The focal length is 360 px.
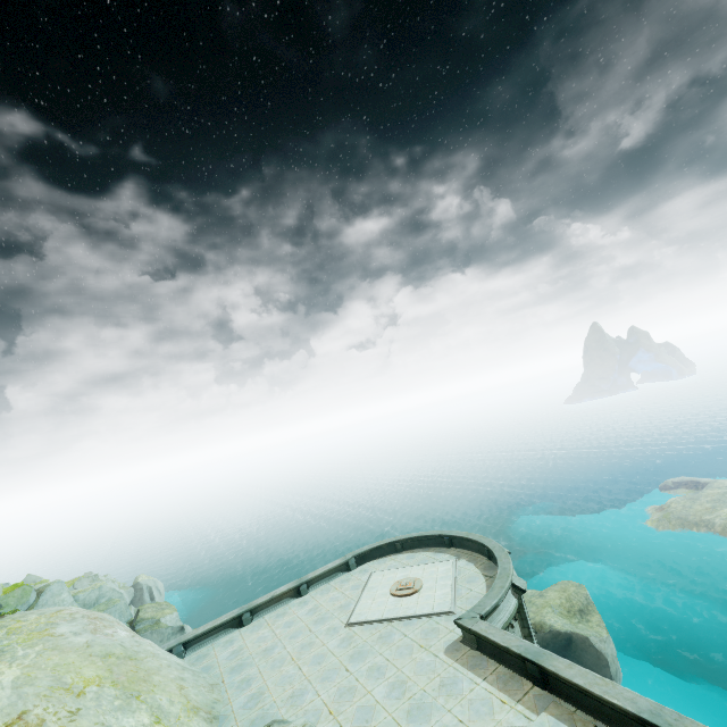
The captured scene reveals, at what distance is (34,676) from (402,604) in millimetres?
15422

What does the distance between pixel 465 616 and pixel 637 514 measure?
43297 millimetres

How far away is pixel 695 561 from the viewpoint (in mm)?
36000

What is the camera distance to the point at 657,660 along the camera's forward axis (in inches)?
1142

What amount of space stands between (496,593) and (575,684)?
18.7ft

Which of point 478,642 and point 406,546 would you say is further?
point 406,546

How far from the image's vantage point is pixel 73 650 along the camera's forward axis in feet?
49.9

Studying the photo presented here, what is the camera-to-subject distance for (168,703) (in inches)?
567

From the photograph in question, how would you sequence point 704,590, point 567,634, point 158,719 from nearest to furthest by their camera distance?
point 158,719, point 567,634, point 704,590

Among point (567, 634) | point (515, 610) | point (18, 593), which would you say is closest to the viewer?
point (515, 610)

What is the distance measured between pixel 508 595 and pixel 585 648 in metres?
12.5

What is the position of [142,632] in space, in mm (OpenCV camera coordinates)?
(-13286, 16155, 21859)

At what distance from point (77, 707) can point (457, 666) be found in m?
13.8

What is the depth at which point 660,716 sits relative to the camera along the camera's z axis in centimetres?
949

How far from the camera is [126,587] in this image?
55.4 m

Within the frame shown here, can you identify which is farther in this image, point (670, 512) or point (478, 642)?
point (670, 512)

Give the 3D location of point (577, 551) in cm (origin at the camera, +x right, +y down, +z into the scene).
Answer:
(2688, 2360, 4562)

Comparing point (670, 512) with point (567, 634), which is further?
point (670, 512)

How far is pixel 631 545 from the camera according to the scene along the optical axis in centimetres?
4125

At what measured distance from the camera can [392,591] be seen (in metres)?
20.8

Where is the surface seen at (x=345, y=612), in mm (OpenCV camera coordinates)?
(-979, 13869, 20219)

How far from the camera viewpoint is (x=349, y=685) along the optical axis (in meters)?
14.7

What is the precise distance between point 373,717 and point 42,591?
21.4 metres
